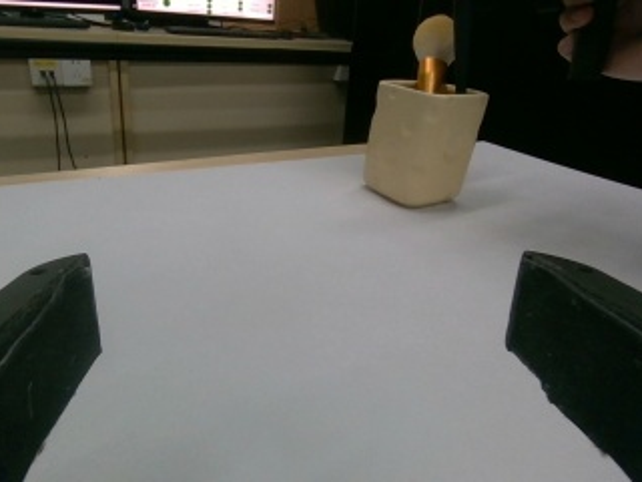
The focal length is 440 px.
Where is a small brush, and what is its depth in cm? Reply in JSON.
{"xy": [434, 33], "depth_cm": 40.5}
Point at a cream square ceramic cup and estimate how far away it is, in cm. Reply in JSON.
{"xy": [426, 125], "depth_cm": 38.5}
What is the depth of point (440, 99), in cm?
37.3
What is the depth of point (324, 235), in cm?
36.2
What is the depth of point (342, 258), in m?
0.332
